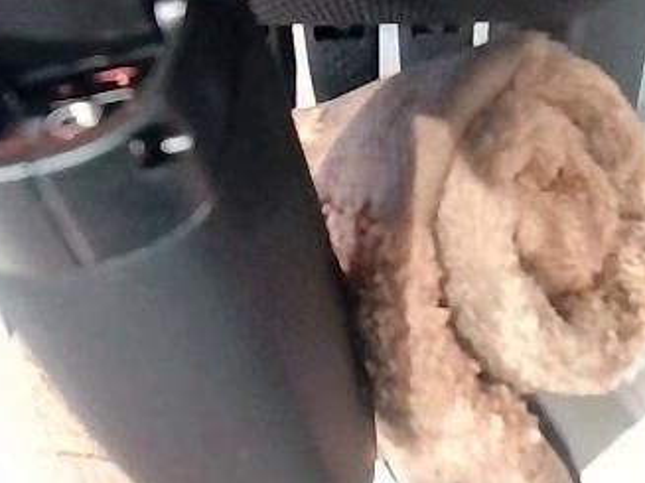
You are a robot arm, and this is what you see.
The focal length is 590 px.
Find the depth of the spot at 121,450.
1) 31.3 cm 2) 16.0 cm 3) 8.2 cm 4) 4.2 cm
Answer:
3
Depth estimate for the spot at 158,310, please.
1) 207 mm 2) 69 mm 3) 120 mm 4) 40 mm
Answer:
2
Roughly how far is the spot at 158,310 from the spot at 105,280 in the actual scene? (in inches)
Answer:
0.3 in
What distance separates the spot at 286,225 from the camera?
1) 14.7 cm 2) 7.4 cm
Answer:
2
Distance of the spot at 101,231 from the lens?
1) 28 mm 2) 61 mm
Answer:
2
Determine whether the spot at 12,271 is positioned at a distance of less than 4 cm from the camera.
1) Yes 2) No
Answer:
2
